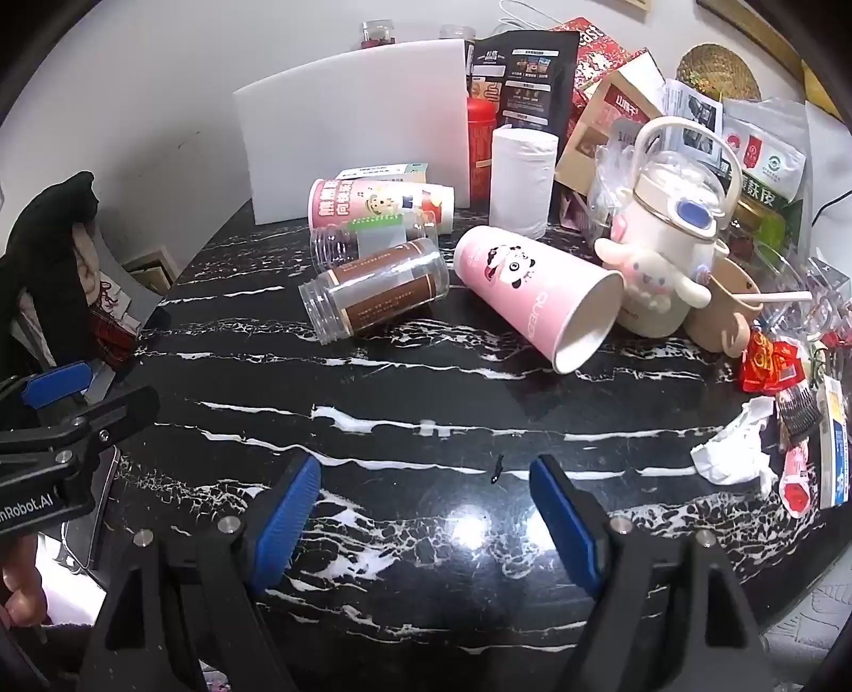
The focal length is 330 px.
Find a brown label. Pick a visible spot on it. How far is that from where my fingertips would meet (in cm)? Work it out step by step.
Where the fingertips would meet: at (426, 458), depth: about 12.9 cm
Brown label: at (394, 301), depth: about 26.1 cm
Forward = object depth - fingertip depth = 26.1 - 12.9 = 13.2 cm
Right of the fingertips: about -2.4 cm
Down from the fingertips: about -9.0 cm
Distance = sqrt(forward^2 + right^2 + down^2) = sqrt(13.2^2 + (-2.4)^2 + (-9.0)^2) = 16.2 cm
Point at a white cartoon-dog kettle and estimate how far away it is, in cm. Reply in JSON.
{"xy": [664, 246], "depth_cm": 18.3}
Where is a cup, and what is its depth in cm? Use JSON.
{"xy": [563, 301], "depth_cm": 19.5}
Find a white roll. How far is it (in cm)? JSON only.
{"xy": [522, 155], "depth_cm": 27.5}
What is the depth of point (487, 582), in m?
0.163
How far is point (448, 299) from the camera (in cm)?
31.0
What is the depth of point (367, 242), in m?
0.301
